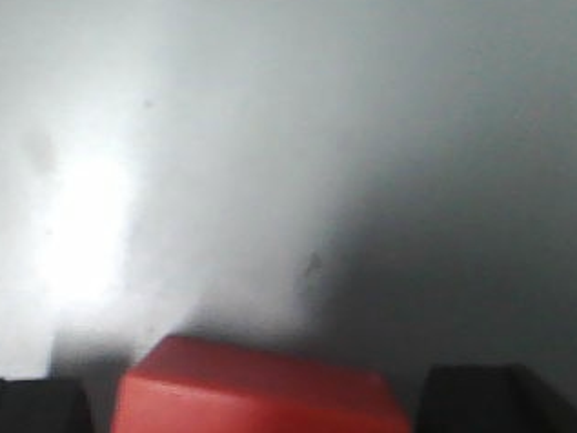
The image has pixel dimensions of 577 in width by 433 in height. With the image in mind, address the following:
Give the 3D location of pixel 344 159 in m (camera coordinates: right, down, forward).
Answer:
(0.009, -0.009, 0.146)

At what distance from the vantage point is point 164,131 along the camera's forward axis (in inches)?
5.72

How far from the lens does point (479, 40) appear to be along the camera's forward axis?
0.146 metres

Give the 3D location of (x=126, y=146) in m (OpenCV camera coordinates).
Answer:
(-0.026, -0.011, 0.145)

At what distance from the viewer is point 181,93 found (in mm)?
146

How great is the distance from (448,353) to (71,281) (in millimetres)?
61

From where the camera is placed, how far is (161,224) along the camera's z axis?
0.144 metres

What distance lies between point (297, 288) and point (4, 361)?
4.9cm

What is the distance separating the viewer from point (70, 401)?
106mm

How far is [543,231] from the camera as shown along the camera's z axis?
0.474ft

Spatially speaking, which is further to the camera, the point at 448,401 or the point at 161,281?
the point at 161,281

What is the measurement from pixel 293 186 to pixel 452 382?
0.043 m

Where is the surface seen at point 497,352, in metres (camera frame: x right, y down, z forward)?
(0.032, 0.021, 0.142)

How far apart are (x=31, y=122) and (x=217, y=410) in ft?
0.214

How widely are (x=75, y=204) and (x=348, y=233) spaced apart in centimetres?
4.4

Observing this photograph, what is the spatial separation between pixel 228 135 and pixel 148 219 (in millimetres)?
19

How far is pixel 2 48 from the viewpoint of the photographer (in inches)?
5.79

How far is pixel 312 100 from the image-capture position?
0.147 metres

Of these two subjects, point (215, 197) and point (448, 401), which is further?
point (215, 197)

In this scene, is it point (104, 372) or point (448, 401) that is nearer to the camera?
point (448, 401)

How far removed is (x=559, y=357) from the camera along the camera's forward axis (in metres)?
0.142
